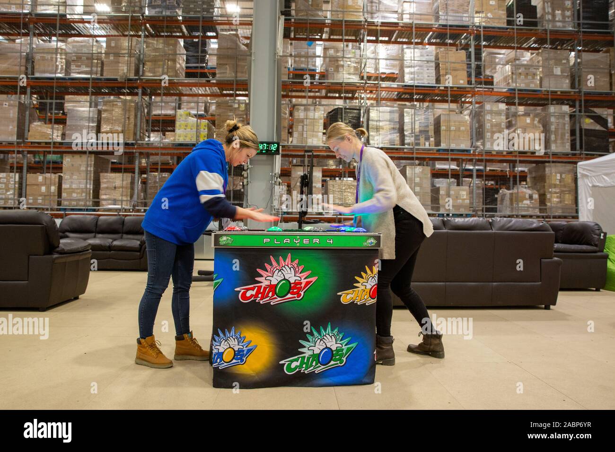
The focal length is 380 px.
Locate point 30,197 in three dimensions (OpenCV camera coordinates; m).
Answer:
(-5.91, -0.61, 8.10)

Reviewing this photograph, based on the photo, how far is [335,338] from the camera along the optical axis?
1979 millimetres

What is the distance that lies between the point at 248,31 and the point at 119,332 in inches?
344

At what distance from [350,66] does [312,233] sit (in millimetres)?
7399

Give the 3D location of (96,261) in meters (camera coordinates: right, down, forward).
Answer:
(-3.69, 0.63, 6.66)

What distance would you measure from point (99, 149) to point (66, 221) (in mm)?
1720

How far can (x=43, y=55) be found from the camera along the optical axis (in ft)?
27.6

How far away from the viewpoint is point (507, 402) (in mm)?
1855

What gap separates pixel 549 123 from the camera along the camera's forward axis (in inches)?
337

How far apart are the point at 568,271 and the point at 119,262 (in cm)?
715

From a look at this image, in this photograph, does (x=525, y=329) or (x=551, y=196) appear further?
(x=551, y=196)

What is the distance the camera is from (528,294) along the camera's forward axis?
4.08m

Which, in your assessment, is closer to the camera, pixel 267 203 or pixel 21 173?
pixel 267 203

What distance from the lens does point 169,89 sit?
895 centimetres

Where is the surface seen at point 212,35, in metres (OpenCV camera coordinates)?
(-2.26, -4.52, 9.02)

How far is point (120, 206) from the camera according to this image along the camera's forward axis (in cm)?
807

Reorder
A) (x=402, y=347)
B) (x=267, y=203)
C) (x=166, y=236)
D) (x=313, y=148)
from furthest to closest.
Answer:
(x=313, y=148) → (x=267, y=203) → (x=402, y=347) → (x=166, y=236)

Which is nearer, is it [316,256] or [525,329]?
[316,256]

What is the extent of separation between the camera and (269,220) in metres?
2.02

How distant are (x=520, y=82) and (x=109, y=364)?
9.72m

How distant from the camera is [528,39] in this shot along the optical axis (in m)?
9.31
